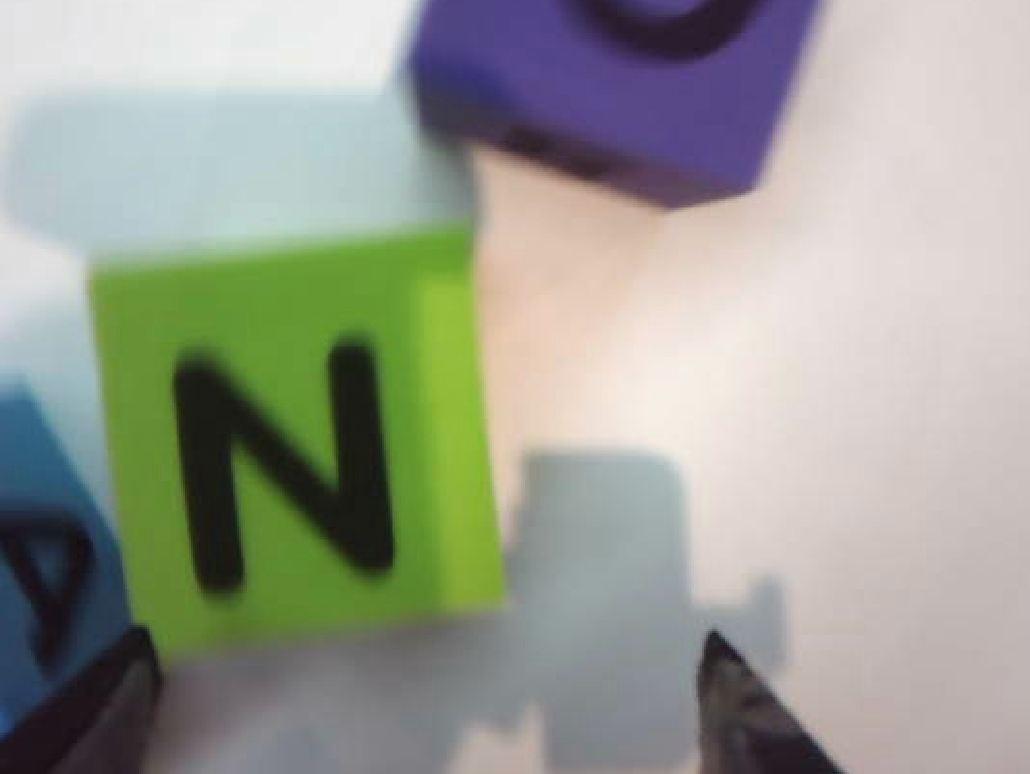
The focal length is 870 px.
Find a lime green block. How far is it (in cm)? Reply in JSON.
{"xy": [269, 315], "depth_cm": 11.3}
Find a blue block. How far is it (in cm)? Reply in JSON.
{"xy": [12, 547], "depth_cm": 13.3}
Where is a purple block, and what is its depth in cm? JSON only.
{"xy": [620, 10], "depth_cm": 11.2}
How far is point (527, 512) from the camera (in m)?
0.167
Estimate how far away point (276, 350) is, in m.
0.113
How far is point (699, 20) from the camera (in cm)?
11.3
